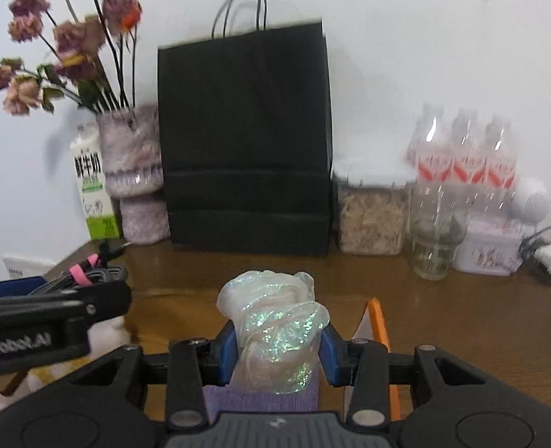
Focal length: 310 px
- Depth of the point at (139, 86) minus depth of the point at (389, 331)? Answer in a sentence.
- Subtracting the depth of the point at (389, 331) from that of the point at (139, 86) gives 22.3 centimeters.
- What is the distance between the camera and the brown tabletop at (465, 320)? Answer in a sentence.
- The brown tabletop at (465, 320) sits 28.9 centimeters from the camera.
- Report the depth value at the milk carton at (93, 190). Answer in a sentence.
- The milk carton at (93, 190) sits 52.1 centimeters from the camera.
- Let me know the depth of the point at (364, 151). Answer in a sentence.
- From the lens, the point at (364, 151) is about 48.5 centimeters away.
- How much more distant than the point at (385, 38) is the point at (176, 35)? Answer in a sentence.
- The additional distance from the camera to the point at (176, 35), beyond the point at (385, 38), is 6.4 centimeters.
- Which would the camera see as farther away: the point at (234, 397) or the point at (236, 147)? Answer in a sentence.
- Comparing how far the point at (234, 397) and the point at (236, 147) are from the camera, the farther is the point at (236, 147).
